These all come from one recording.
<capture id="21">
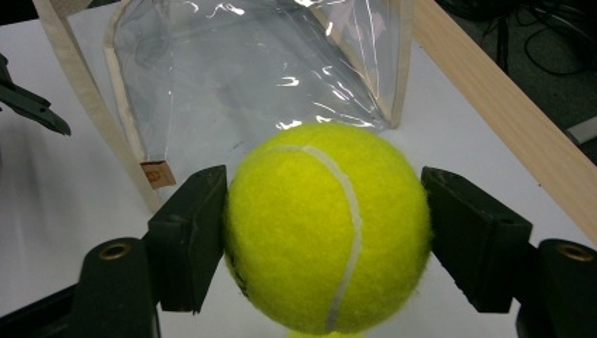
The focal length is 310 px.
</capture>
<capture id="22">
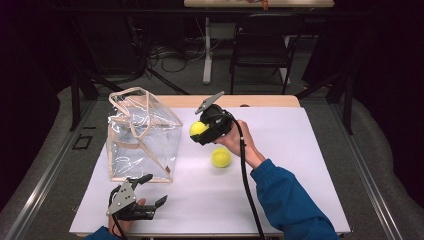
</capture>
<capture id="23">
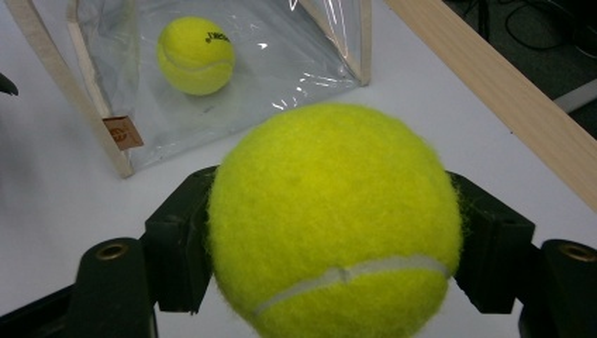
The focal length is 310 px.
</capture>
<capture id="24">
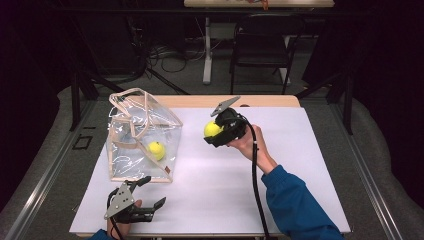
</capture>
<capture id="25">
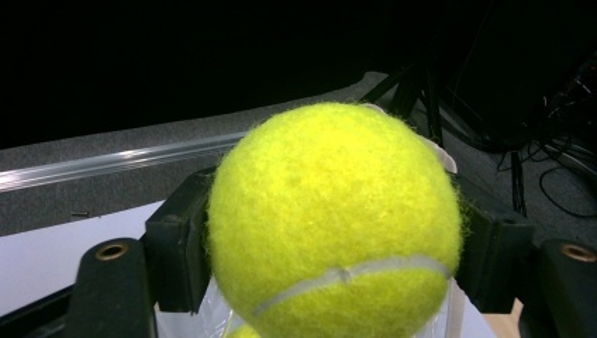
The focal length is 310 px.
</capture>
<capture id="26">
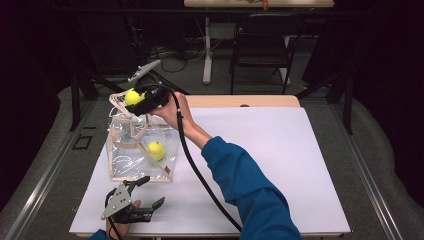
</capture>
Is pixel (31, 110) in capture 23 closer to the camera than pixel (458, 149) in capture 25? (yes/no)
yes
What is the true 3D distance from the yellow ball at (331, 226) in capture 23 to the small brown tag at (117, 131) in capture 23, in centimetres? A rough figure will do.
22 centimeters
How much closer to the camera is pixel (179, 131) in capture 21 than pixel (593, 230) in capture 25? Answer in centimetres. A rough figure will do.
91 centimeters
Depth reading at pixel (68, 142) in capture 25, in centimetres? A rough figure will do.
124 centimeters
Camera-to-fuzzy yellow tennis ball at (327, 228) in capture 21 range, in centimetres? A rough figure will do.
7 centimeters
